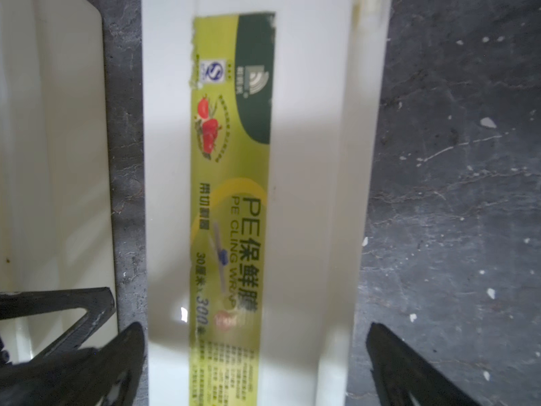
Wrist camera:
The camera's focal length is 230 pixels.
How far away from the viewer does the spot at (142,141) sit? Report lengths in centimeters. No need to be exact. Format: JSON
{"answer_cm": 20}
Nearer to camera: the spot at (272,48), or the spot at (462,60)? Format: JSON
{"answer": "spot at (272,48)"}
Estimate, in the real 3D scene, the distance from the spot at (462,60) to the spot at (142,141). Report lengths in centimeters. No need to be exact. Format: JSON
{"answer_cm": 24}
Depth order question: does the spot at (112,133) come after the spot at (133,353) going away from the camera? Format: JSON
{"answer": true}
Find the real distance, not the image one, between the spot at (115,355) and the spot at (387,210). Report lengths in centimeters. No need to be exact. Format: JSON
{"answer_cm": 17}
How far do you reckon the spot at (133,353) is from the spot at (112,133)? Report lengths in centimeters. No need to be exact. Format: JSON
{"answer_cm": 19}
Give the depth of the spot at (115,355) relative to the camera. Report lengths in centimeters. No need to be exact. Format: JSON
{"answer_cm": 7}
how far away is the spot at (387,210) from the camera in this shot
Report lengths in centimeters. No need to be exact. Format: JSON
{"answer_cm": 17}
